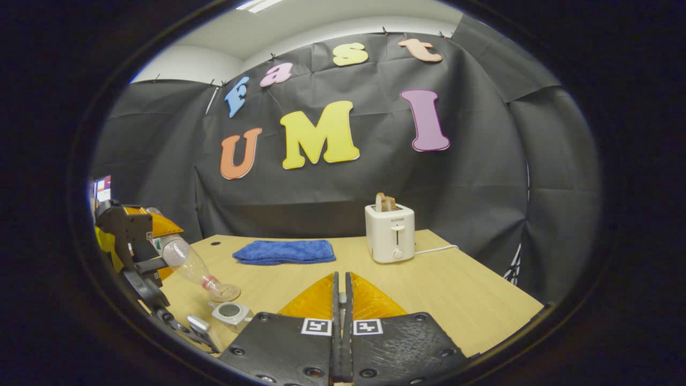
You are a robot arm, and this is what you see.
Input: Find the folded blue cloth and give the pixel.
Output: (284, 251)
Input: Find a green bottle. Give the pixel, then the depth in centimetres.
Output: Green bottle not visible
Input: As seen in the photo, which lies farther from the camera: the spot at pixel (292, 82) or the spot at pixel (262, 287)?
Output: The spot at pixel (292, 82)
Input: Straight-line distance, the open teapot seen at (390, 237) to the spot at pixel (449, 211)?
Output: Not in frame
